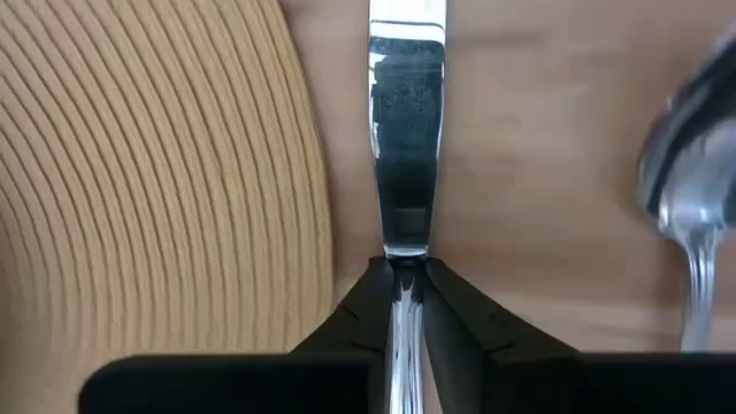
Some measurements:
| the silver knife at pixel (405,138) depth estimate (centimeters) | 9.2 |
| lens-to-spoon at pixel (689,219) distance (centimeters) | 9.2 |
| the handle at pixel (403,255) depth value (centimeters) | 10.1 |
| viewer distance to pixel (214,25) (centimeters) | 9.4 |
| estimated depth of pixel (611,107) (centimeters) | 9.3 |
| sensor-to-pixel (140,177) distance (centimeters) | 10.6 |
